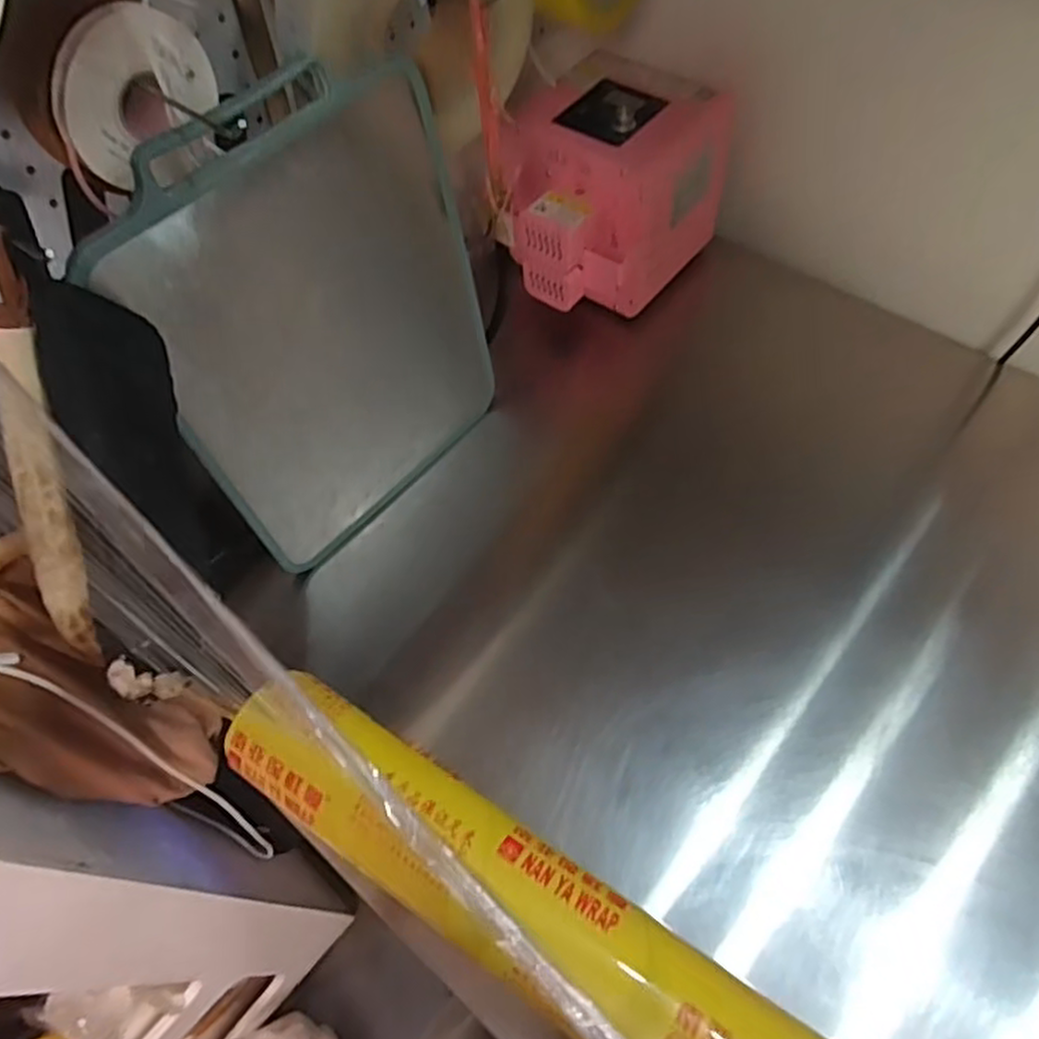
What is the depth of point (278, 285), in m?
0.58
